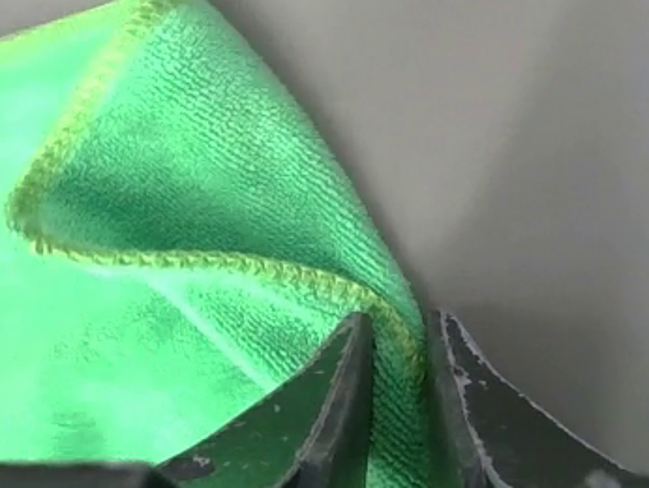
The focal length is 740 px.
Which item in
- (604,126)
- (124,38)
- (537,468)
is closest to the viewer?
(537,468)

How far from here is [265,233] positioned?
0.152 m

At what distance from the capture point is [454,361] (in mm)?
112

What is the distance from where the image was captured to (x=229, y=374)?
0.158 meters

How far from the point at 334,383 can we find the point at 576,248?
0.060m

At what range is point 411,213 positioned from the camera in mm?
148

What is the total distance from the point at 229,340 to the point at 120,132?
0.158ft

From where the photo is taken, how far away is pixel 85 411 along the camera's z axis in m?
0.169

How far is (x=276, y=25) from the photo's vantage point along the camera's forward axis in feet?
0.503

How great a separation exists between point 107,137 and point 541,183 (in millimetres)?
88

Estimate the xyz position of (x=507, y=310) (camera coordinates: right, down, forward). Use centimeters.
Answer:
(3.7, 1.3, 14.4)

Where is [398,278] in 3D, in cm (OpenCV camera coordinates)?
(1.5, 0.7, 14.7)

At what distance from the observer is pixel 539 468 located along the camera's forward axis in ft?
0.238

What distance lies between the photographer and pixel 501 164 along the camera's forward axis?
0.139 meters

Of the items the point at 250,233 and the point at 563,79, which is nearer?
the point at 563,79

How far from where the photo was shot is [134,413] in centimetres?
16.5

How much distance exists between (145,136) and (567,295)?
91 mm

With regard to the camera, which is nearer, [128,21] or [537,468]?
[537,468]

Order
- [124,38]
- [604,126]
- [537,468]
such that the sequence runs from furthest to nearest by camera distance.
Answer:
[124,38] > [604,126] > [537,468]

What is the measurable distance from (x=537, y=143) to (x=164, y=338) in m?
0.087

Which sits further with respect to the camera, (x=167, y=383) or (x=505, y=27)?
(x=167, y=383)

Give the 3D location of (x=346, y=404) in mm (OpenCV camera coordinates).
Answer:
(3, 21, 97)
